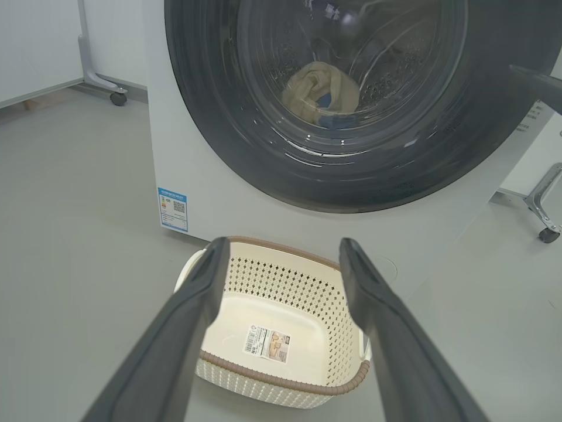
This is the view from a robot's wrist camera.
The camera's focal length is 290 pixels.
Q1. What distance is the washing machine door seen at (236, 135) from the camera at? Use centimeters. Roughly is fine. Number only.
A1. 45

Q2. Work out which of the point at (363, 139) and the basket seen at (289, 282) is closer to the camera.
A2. point at (363, 139)

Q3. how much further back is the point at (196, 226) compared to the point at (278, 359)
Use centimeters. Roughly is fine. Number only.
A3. 14

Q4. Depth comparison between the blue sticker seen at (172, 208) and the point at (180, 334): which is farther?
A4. blue sticker seen at (172, 208)

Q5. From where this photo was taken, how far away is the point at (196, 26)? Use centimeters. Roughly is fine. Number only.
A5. 36

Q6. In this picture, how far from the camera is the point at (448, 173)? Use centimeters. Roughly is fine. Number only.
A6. 38

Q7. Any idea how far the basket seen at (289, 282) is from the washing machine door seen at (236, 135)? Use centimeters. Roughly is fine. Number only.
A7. 29

